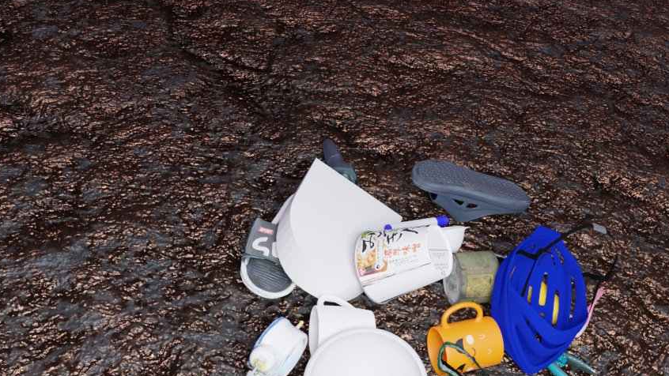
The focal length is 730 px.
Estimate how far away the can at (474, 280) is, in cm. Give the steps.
Endpoints: (443, 279), (494, 279)
Real size ≈ 8.6 cm
Apparent size = 494 − 443 = 51 px
Distance from the camera = focal length × real size ÷ apparent size = 730 × 8.6 ÷ 51 = 123.1 cm
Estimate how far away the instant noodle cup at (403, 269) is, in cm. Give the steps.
Endpoints: (355, 262), (452, 262)
Real size ≈ 15.5 cm
Apparent size = 452 − 355 = 97 px
Distance from the camera = focal length × real size ÷ apparent size = 730 × 15.5 ÷ 97 = 116.6 cm
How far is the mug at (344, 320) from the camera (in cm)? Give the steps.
Endpoints: (309, 324), (375, 324)
Real size ≈ 10.3 cm
Apparent size = 375 − 309 = 66 px
Distance from the camera = focal length × real size ÷ apparent size = 730 × 10.3 ÷ 66 = 113.9 cm
